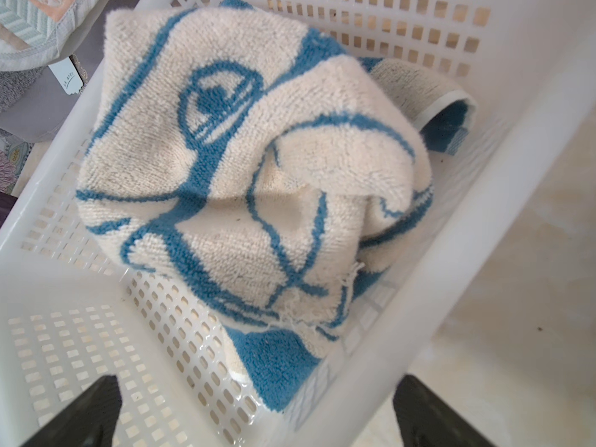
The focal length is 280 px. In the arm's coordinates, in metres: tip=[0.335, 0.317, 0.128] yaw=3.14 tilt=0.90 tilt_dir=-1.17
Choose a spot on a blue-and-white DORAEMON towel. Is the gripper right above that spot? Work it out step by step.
Blue-and-white DORAEMON towel: pixel (255, 179)
Going straight down, the gripper lands at: (312, 378)
Error right in the picture ~ -0.002 m
Error up in the picture ~ 0.079 m
Picture right, in the arm's axes = (cos(yaw), sin(yaw)) = (cos(3.14), sin(3.14)) = (-1.000, 0.002)
Picture up, in the arm's axes = (-sin(yaw), cos(yaw)) = (-0.002, -1.000)
Move = error right * picture right + error up * picture up = -0.002 * (-1.000, 0.002) + 0.079 * (-0.002, -1.000) = (0.002, -0.079) m
New position = tip + move = (0.335, 0.317) + (0.002, -0.079) = (0.337, 0.238) m
Length of the move = sqrt(0.002**2 + (-0.079)**2) = 0.079 m
Lined up (within 0.02 m)? 0.079 >= 0.02, so no
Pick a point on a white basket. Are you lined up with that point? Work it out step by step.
White basket: pixel (74, 318)
Going straight down, the gripper lands at: (312, 378)
Error right in the picture ~ -0.217 m
Error up in the picture ~ 0.036 m
Picture right, in the arm's axes = (cos(yaw), sin(yaw)) = (cos(3.14), sin(3.14)) = (-1.000, 0.002)
Picture up, in the arm's axes = (-sin(yaw), cos(yaw)) = (-0.002, -1.000)
Move = error right * picture right + error up * picture up = -0.217 * (-1.000, 0.002) + 0.036 * (-0.002, -1.000) = (0.217, -0.036) m
New position = tip + move = (0.335, 0.317) + (0.217, -0.036) = (0.552, 0.281) m
Length of the move = sqrt(0.217**2 + (-0.036)**2) = 0.220 m
Lined up (within 0.02 m)? 0.220 >= 0.02, so no
